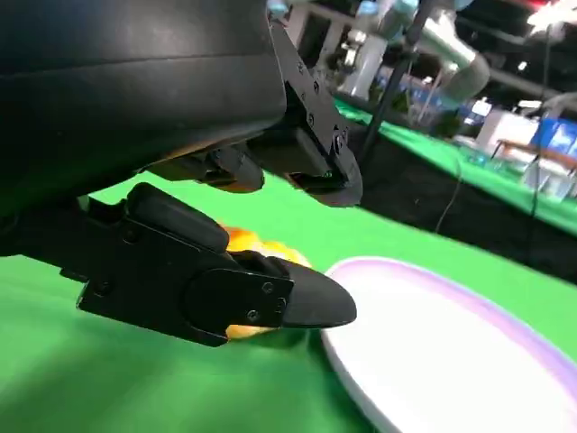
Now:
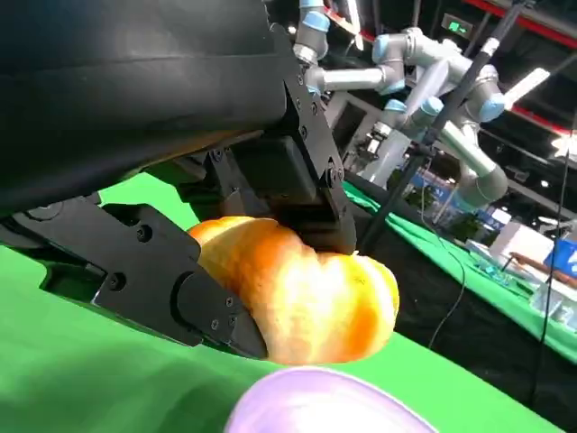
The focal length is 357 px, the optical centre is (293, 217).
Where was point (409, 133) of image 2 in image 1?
[385, 35]
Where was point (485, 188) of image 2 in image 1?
[467, 80]
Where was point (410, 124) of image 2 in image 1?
[385, 25]
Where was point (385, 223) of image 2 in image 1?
[379, 133]
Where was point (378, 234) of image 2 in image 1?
[374, 144]
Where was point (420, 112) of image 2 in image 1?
[393, 10]
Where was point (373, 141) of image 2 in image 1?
[349, 51]
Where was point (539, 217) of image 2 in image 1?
[520, 101]
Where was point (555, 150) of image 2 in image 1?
[531, 27]
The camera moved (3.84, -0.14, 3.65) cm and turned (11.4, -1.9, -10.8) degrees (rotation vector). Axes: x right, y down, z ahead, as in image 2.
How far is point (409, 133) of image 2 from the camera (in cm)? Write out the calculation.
Same point in image 1: (385, 35)
Lens distortion: small
Corrected for the turn = (385, 35) rotated by (-11.4, 1.9, 10.8) degrees = (415, 135)
Parallax in x = 415 - 409 = 6 px, too small to triangulate
Estimated depth ≈ 144.1 cm
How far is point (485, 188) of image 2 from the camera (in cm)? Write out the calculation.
Same point in image 1: (467, 80)
Lens distortion: small
Corrected for the turn = (467, 80) rotated by (-11.4, 1.9, 10.8) degrees = (489, 189)
Parallax in x = 489 - 485 = 4 px, too small to triangulate
Estimated depth ≈ 136.0 cm
